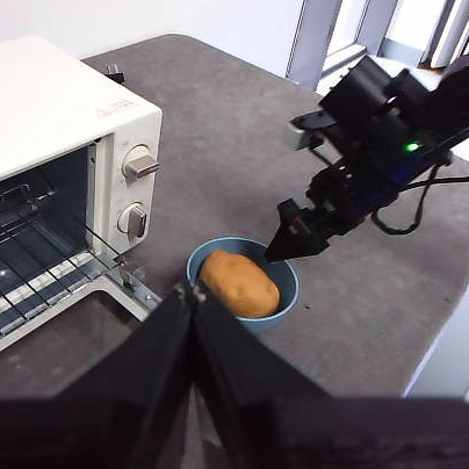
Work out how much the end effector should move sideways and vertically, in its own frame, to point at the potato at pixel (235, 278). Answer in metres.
0.045 to the right, then 0.208 down
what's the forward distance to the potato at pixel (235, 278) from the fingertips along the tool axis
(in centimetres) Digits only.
38.0
